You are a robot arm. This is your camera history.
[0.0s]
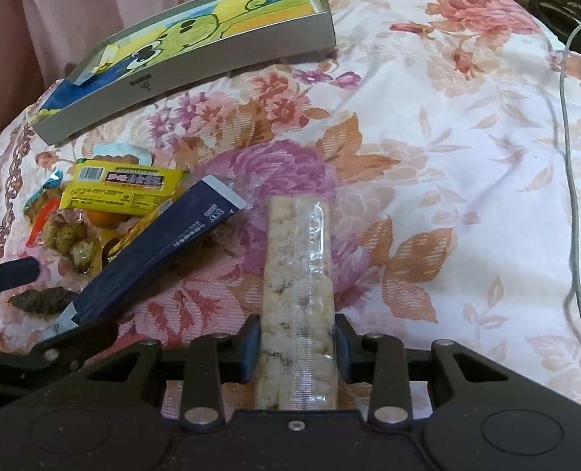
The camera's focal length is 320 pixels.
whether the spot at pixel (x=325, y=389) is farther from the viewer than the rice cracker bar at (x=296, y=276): no
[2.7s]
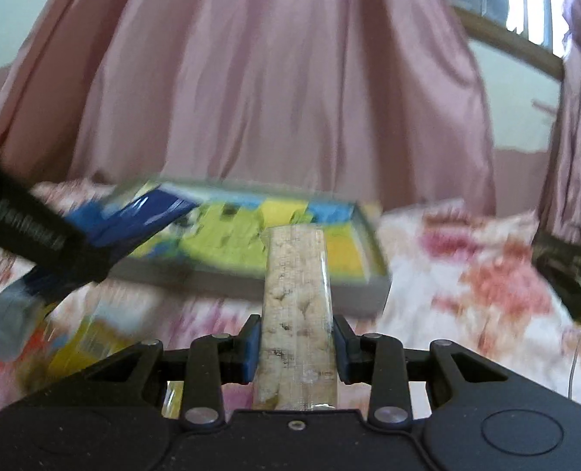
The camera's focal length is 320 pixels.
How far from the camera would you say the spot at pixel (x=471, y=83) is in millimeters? 410 millimeters
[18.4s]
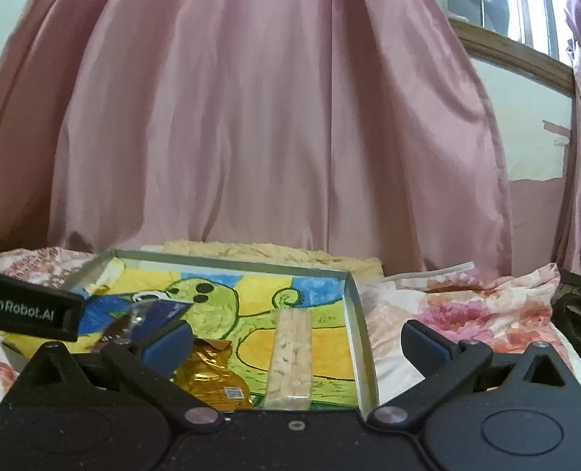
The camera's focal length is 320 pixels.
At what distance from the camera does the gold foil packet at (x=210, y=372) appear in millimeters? 259 millimeters
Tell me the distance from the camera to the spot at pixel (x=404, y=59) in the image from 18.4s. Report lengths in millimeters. 372 millimeters
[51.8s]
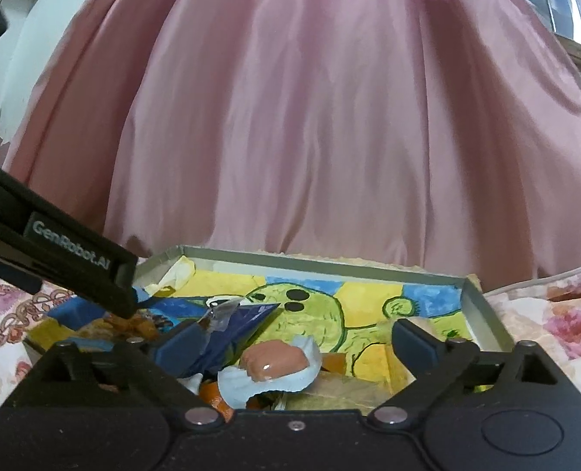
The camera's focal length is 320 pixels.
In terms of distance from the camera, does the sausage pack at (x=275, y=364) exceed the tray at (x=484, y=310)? no
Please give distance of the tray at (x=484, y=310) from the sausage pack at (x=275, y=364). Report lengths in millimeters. 236 millimeters
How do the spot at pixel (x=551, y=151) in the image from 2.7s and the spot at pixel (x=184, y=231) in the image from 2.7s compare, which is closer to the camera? the spot at pixel (x=184, y=231) in the image from 2.7s
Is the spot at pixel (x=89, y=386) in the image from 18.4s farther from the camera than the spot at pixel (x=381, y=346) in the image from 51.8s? no
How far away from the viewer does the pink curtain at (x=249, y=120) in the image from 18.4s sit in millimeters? 536 millimeters
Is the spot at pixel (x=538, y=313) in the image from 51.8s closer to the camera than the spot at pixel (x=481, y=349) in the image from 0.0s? no
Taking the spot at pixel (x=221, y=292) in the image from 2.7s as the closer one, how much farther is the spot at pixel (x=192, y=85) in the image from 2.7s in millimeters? 361 millimeters
